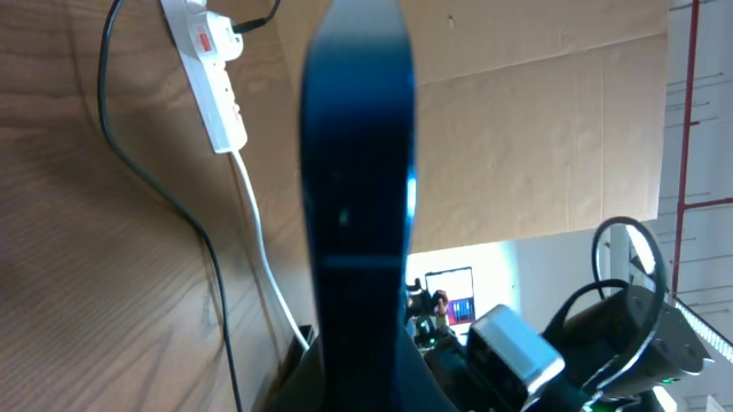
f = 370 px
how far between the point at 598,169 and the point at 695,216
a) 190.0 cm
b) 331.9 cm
b
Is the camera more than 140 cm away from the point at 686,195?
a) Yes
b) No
a
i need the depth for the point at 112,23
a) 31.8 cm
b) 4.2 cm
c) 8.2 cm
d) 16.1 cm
a
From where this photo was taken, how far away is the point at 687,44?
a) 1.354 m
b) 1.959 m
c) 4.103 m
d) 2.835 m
d
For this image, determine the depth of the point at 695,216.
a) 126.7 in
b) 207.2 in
a
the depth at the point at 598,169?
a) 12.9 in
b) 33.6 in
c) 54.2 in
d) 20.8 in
b
